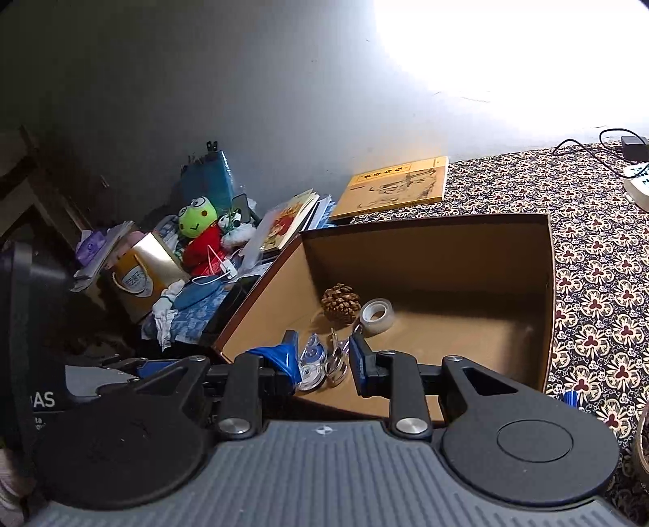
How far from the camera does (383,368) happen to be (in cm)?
9.6

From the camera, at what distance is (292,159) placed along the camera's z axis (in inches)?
30.08

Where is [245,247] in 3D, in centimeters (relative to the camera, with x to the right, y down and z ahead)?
(-18.8, -3.9, 70.1)

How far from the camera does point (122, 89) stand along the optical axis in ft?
2.601

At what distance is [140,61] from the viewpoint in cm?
68.6

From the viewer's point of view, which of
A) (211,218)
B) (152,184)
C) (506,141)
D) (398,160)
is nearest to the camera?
(506,141)

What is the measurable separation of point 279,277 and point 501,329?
27.0 centimetres

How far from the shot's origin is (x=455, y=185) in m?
0.524

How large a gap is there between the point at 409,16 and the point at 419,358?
0.592 meters

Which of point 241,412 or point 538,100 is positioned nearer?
point 241,412

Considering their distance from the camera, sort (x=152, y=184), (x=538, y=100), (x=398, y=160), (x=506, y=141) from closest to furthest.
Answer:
1. (x=538, y=100)
2. (x=506, y=141)
3. (x=398, y=160)
4. (x=152, y=184)

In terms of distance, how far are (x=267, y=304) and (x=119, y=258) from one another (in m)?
0.599

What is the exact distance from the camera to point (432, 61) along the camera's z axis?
18.46 inches

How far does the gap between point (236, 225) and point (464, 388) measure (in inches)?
29.00

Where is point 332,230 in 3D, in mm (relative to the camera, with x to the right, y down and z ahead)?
(9, -42, 375)

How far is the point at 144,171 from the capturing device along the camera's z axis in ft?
3.412

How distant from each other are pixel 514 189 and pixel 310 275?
14.55 inches

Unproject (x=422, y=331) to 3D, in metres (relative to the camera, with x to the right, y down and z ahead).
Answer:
(0.109, 0.076, 0.323)

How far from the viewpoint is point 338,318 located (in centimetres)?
37.7

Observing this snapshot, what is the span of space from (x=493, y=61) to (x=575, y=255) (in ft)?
1.314

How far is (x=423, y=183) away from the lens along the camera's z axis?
0.554 metres

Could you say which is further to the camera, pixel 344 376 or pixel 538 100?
pixel 538 100

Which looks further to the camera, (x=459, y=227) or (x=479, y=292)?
(x=479, y=292)
